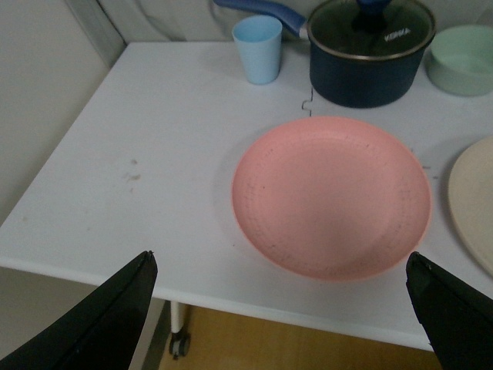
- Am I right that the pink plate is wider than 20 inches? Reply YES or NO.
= NO
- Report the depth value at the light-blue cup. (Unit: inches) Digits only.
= 18.1
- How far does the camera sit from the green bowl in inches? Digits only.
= 19.0
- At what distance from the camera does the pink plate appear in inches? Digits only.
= 15.2
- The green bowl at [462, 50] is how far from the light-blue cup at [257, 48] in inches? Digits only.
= 12.8
